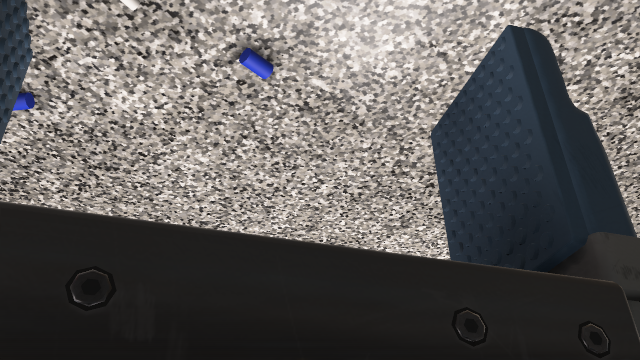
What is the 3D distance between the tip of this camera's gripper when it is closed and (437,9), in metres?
0.410

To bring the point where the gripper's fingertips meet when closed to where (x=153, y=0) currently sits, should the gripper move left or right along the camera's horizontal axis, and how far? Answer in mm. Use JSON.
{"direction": "left", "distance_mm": 126}

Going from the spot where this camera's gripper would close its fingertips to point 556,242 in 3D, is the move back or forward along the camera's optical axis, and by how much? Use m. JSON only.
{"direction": "back", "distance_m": 0.029}

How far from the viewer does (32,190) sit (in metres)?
0.714

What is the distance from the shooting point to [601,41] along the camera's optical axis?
538mm

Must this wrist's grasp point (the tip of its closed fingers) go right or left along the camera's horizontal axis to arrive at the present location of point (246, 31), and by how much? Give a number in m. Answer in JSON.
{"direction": "left", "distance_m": 0.052}

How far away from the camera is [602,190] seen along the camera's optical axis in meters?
0.102

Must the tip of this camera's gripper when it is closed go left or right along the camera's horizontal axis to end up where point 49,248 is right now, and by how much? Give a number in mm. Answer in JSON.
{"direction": "left", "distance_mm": 16}

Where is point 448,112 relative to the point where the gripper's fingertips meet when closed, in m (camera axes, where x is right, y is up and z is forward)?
(0.043, -0.013, 0.018)

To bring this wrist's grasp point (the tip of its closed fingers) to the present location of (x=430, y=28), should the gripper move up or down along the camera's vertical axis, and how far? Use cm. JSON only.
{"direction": "up", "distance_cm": 10.3}

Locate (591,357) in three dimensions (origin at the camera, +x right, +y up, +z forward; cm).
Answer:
(3.4, -2.2, 7.4)

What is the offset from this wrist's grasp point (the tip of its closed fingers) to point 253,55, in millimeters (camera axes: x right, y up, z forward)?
(-47, 81, 402)

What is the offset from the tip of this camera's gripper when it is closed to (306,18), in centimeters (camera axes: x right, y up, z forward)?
(0.0, 10.8, 38.2)

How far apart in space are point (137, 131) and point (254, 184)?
0.153 m

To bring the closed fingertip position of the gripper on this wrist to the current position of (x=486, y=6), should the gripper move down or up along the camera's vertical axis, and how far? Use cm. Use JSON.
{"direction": "up", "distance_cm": 11.7}

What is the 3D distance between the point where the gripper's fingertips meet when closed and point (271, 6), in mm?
390

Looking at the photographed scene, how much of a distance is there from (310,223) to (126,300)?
73.1 cm

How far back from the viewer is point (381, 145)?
656 mm

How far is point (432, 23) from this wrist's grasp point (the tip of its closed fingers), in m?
0.418
